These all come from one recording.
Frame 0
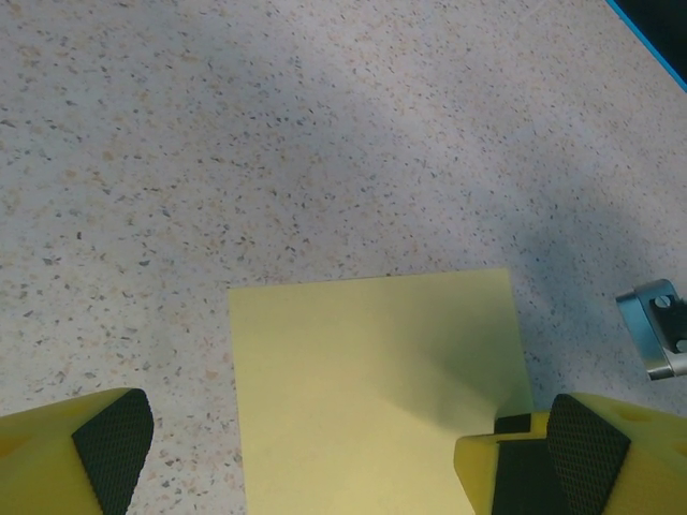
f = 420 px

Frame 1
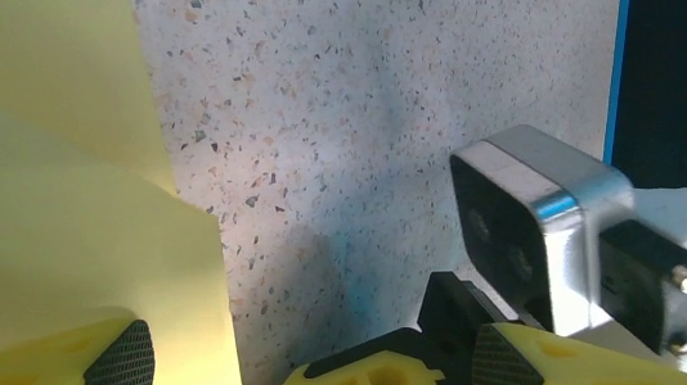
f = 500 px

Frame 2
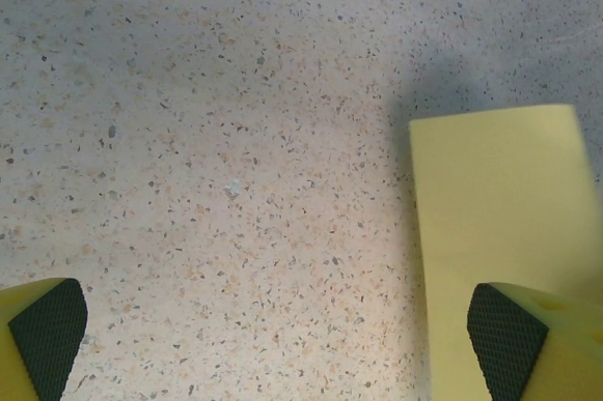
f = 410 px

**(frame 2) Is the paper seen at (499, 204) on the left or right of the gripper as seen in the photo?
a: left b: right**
b

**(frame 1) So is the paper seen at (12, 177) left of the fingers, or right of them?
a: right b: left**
b

